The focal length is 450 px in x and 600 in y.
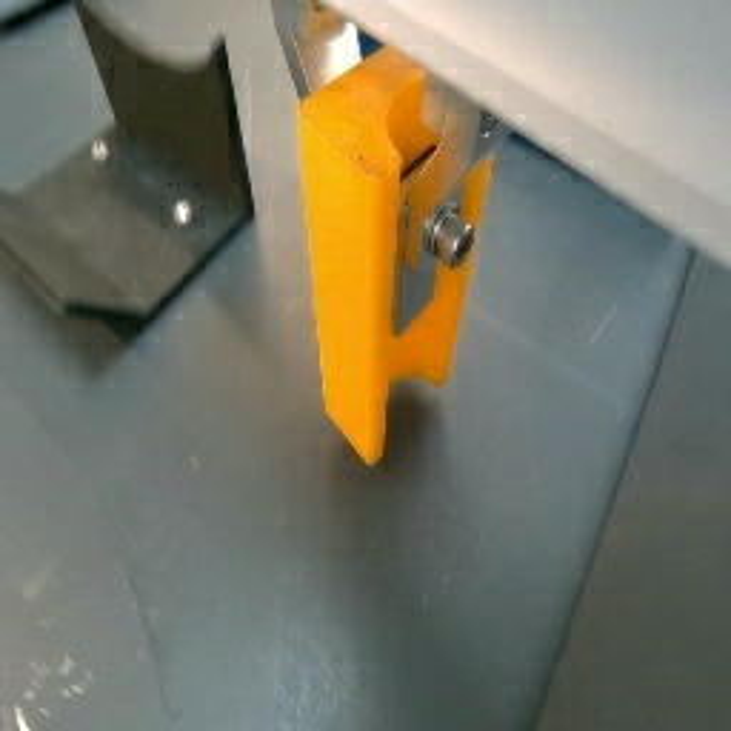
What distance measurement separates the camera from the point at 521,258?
0.784 ft

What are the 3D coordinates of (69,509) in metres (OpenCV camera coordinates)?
(-0.116, 0.044, 0.179)

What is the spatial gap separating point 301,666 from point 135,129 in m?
0.254

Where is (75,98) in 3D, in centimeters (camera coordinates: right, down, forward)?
(-20.2, -14.4, 31.6)

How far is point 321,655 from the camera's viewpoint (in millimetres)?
154

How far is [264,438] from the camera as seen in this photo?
192 mm

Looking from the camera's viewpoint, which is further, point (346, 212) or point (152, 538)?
point (152, 538)

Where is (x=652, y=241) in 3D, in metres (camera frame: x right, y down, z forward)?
(0.163, -0.051, 0.244)

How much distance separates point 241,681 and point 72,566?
0.075 meters

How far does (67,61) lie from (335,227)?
0.343 meters

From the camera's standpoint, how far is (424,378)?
190 millimetres

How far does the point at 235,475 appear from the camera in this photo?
0.606 feet

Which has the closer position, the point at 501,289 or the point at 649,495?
the point at 649,495

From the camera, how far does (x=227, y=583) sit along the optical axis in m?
0.165

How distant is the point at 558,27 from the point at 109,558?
0.188 meters

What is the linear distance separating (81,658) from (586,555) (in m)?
0.186

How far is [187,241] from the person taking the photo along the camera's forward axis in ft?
0.782

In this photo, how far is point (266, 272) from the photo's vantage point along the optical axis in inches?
9.30

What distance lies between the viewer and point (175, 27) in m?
0.361

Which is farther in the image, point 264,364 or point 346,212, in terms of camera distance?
point 264,364

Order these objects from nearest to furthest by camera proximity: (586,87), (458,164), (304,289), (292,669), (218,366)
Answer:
(586,87) < (458,164) < (292,669) < (218,366) < (304,289)

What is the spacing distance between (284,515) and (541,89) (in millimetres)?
145

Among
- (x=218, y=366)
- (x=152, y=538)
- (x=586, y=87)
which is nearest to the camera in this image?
(x=586, y=87)
